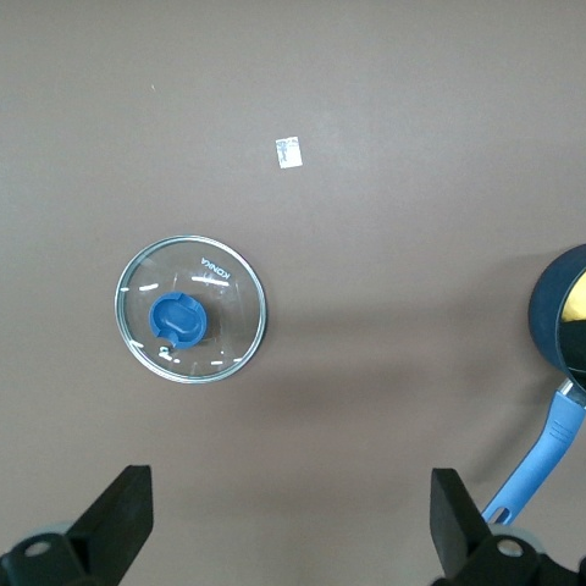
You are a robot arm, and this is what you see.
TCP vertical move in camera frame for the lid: up
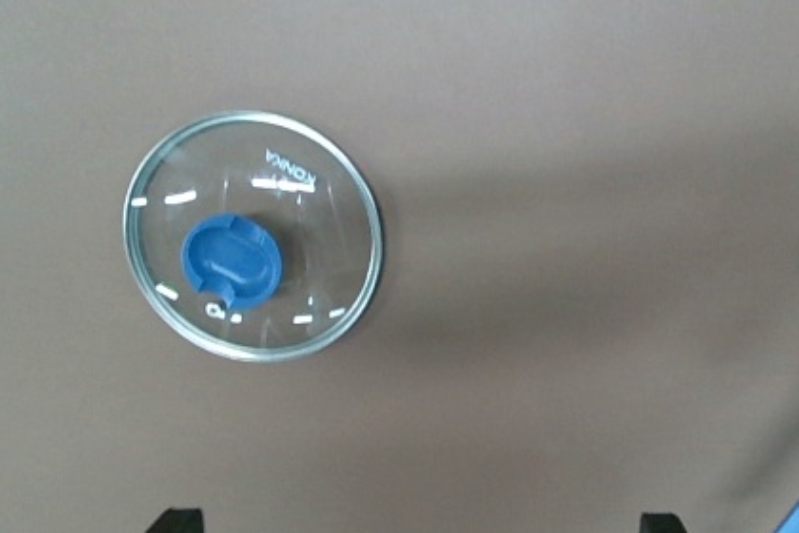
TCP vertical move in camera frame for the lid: up
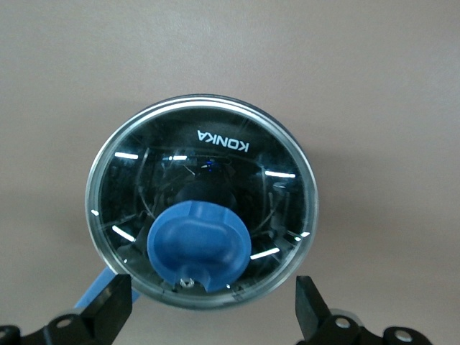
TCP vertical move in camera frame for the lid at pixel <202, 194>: up
